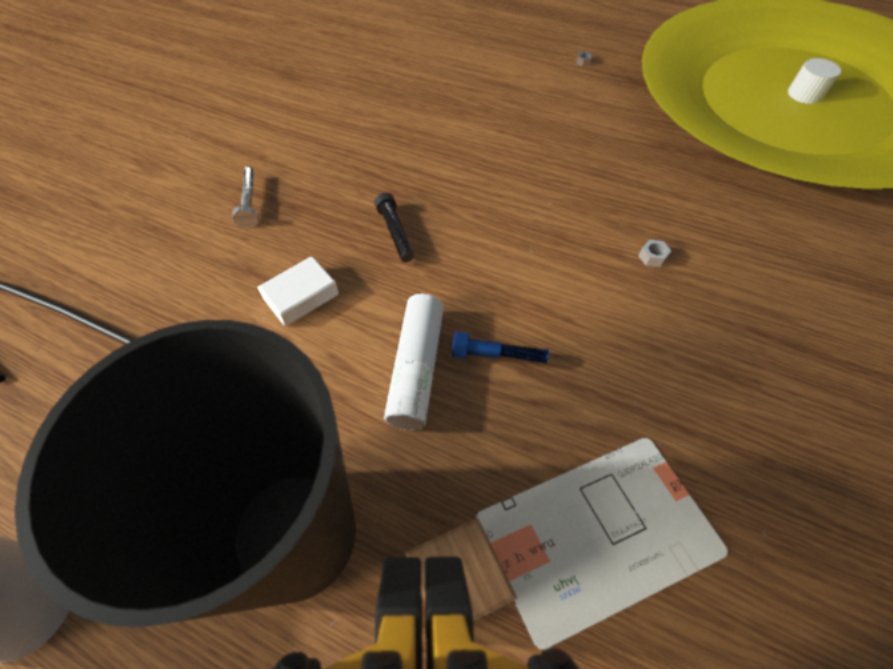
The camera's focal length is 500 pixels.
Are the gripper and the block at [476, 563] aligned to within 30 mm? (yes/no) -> yes
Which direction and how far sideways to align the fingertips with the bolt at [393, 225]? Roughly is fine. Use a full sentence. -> The left/right displacement of the bolt at [393, 225] relative to the tool tip is 16 mm left.
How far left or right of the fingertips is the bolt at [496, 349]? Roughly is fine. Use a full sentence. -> For the fingers to line up with the bolt at [496, 349], the hand should shift 35 mm right.
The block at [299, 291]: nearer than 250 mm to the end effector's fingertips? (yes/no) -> yes
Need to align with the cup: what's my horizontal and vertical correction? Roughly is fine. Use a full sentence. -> You point straight at the cup after moving 81 mm left and 24 mm up.
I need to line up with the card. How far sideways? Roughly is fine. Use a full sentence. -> The sideways correction needed to align the end effector with the card is 71 mm right.
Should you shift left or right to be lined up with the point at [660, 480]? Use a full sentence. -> Compared with the jaws, the point at [660, 480] is off to the right.
